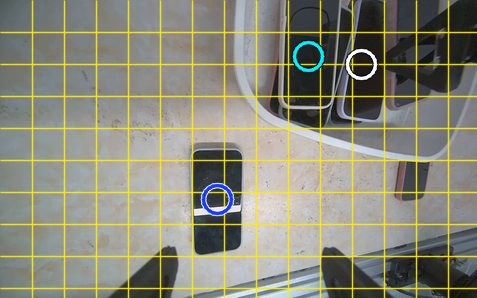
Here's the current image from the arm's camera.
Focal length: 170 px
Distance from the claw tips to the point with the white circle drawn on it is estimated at 10.3 inches.
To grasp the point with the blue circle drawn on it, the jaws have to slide left.
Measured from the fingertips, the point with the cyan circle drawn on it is 8.3 inches away.
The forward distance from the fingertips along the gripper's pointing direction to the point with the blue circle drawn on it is 4.9 inches.
